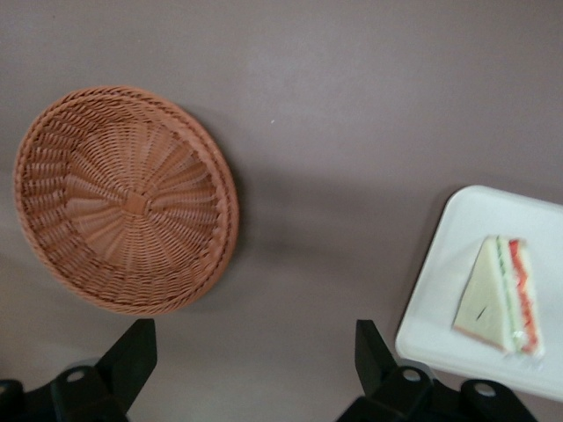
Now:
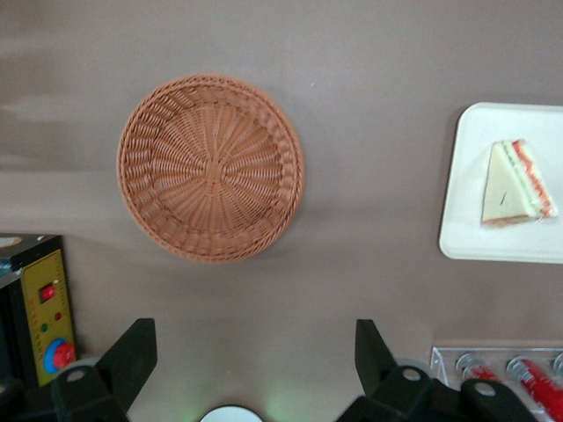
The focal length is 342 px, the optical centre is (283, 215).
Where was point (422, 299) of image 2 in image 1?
hidden
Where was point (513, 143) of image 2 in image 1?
[510, 243]
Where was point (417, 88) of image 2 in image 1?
[403, 151]
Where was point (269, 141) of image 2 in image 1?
[207, 181]
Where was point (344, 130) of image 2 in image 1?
[303, 184]
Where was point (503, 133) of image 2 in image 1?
[501, 226]
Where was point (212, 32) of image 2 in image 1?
[158, 34]
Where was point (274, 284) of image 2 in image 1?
[193, 342]
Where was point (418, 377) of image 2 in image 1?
on the gripper
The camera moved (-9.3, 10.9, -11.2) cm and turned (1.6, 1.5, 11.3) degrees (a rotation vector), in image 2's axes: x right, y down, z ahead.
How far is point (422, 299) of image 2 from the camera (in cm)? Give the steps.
Match in image 1: hidden, so can't triangulate
Depth by eye ~ 63.7 cm
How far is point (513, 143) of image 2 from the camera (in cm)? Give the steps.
Match in image 1: (510, 243)
Lens distortion: small
With the camera's turn undone = (510, 243) rotated by (-1.6, -1.5, -11.3) degrees = (500, 209)
Shift in y = 209 - 143 = 66 px
Pixels from centre = 209 - 215 = -6 px
Depth = (focal length * move down - pixels from centre * move ahead) / shift = (342 * 10.9 - (-6) * (-11.2)) / 66 = (3727.8 - 67.2) / 66 = 3660.6 / 66 = 55.5 cm
